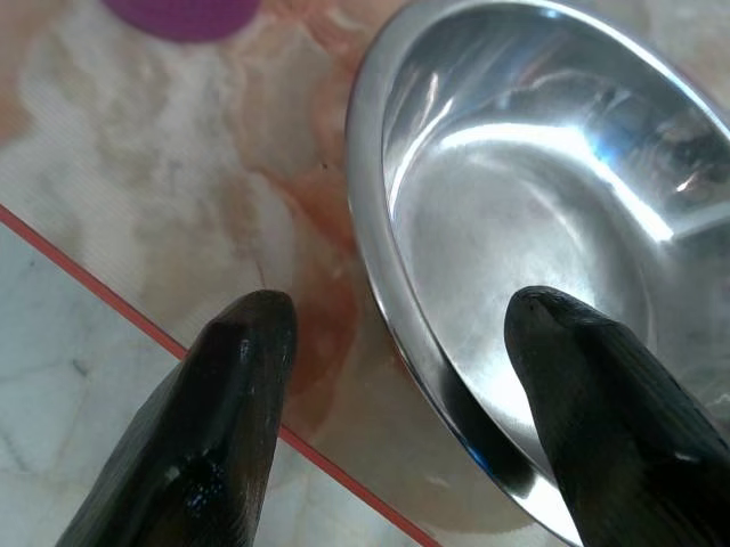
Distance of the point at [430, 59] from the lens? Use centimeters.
Around 13.4 cm.
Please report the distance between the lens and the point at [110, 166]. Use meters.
It's roughly 0.122 m from the lens.
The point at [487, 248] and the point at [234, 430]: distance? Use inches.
About 4.5 in, straight-line.
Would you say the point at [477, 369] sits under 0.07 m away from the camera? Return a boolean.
false
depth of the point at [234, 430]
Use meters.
Looks like 0.060 m.
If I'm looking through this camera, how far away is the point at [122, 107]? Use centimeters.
The point at [122, 107] sits about 13.0 cm away.
